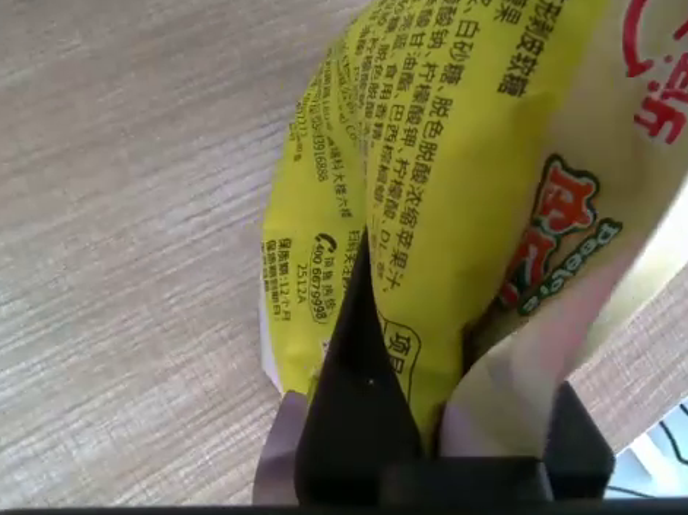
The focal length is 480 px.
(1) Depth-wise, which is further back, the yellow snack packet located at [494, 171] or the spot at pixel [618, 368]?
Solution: The spot at pixel [618, 368]
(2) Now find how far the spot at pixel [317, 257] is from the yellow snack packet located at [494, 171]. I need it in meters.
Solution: Approx. 0.060 meters
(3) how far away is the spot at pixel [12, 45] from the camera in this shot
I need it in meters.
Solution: Approx. 0.181 meters
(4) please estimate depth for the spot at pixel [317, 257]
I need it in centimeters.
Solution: Approx. 11.3 centimeters
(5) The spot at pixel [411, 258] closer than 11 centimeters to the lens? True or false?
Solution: True
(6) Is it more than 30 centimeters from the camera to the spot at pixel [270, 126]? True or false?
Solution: False
